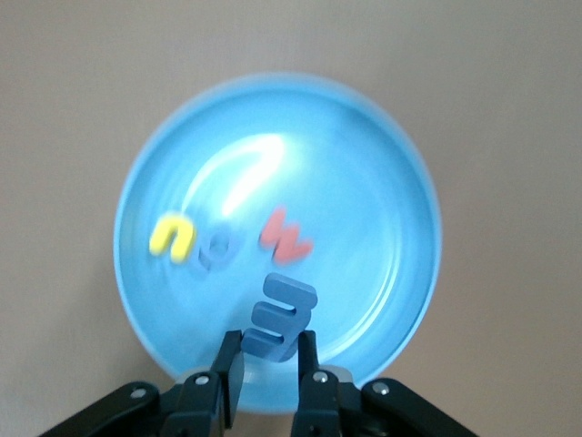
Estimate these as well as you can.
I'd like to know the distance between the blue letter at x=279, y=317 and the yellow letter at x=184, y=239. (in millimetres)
87 millimetres.
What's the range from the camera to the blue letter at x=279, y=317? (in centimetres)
14.6 centimetres.
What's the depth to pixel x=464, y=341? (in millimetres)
263 millimetres.
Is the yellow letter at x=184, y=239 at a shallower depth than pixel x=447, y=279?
Yes.
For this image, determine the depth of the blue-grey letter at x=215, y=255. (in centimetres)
21.7 centimetres.
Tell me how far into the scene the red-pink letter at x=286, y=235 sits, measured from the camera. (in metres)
0.223 metres.
